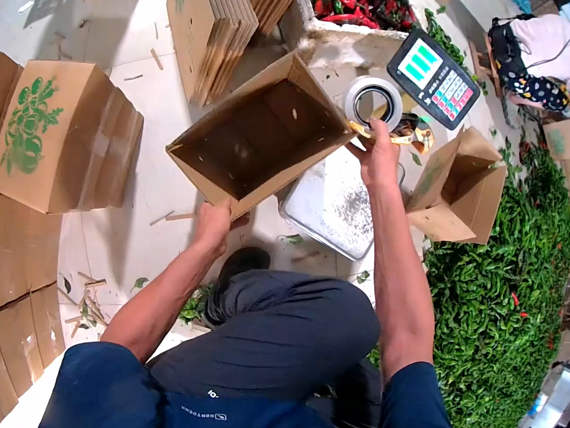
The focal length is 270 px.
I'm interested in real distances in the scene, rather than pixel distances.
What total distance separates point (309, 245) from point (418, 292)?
0.48m

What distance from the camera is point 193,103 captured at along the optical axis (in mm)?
690

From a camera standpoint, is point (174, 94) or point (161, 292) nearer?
point (161, 292)

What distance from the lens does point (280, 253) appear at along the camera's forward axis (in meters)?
0.78

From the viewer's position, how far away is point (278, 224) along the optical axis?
0.78m

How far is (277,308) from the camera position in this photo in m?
0.34

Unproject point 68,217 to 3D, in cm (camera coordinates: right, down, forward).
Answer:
(-68.2, 1.9, 63.6)

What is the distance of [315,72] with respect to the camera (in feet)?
2.52

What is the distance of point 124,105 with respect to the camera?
514mm

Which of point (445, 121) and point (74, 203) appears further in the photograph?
point (445, 121)

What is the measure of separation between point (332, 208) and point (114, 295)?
2.341ft

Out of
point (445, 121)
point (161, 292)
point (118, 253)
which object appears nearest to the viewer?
point (161, 292)

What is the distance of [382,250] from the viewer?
0.40 meters

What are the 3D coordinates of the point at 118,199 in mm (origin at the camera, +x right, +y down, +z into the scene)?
(-449, -36, 617)

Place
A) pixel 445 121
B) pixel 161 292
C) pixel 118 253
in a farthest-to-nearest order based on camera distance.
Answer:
pixel 118 253, pixel 445 121, pixel 161 292

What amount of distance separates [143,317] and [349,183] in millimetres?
602

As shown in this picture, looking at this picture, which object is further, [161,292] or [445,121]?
[445,121]

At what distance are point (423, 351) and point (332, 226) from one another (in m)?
0.45

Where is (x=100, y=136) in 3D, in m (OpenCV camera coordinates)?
(-0.381, -0.162, 0.438)

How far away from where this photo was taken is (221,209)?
0.46m

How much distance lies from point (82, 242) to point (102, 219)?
11.5 centimetres

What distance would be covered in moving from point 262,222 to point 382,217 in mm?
421

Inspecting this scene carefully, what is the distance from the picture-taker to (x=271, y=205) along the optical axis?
783mm
